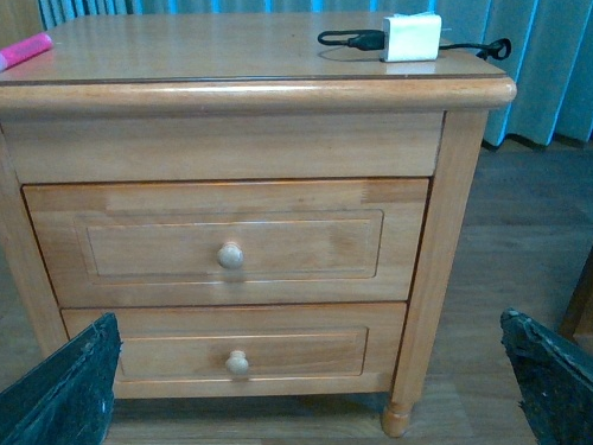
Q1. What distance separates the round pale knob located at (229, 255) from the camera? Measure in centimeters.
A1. ~44.8 cm

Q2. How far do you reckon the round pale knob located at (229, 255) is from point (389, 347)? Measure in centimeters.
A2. ~22.7 cm

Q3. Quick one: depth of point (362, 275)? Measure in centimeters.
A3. ~48.8 cm

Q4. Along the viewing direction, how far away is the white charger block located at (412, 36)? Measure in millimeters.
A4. ~420 mm

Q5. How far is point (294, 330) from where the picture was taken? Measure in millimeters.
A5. ~524 mm

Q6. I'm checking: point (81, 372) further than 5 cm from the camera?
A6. yep

